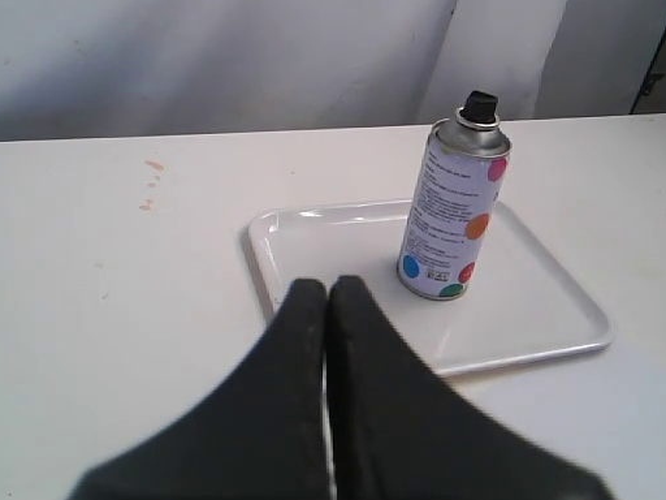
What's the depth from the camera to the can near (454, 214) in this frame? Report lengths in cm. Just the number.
49

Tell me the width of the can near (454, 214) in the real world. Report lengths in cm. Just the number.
6

